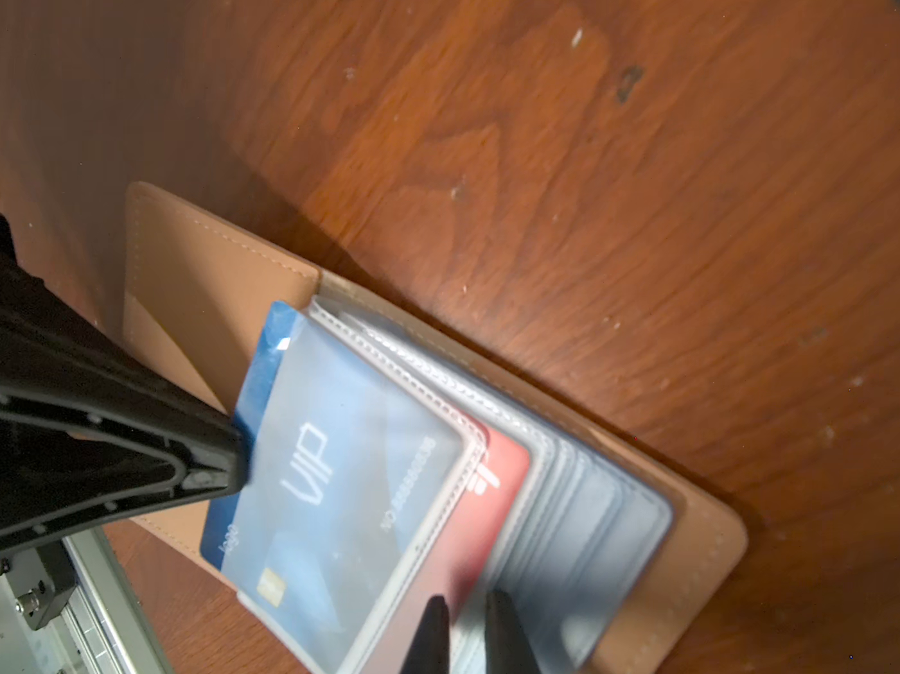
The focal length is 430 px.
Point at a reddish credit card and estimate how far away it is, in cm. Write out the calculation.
Location: (448, 572)
Opposite edges: (424, 560), (473, 586)
Apparent span = sqrt((473 - 424)^2 + (586 - 560)^2) = 55 px
Actual span ≈ 1.3 cm
Distance from the camera = focal length * actual span / apparent span = 430 * 1.3 / 55 = 10.2 cm
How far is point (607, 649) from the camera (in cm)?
8.9
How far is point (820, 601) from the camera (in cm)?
7.3
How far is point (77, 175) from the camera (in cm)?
15.2
